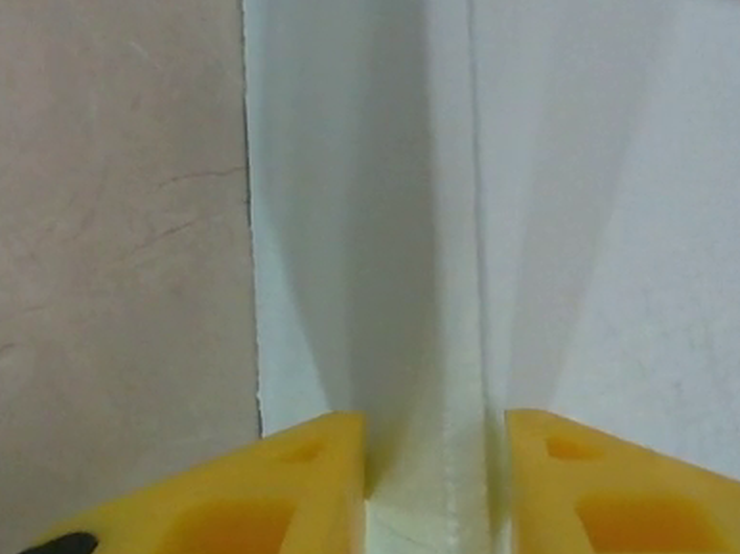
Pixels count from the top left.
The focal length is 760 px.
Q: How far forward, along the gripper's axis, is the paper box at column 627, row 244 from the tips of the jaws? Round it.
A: Around 3cm
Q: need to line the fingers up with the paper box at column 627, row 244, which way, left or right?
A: Right
